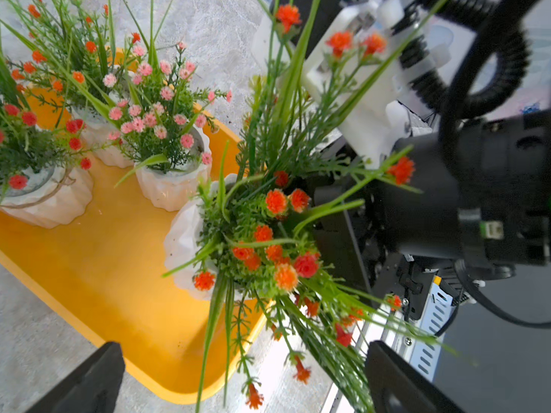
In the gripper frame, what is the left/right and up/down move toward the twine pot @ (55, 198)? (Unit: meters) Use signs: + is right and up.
(-0.196, -0.023)
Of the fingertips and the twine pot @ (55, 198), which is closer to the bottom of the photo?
the fingertips
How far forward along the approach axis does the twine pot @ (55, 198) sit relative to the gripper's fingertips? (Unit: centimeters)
17.6
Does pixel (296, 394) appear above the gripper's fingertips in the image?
no
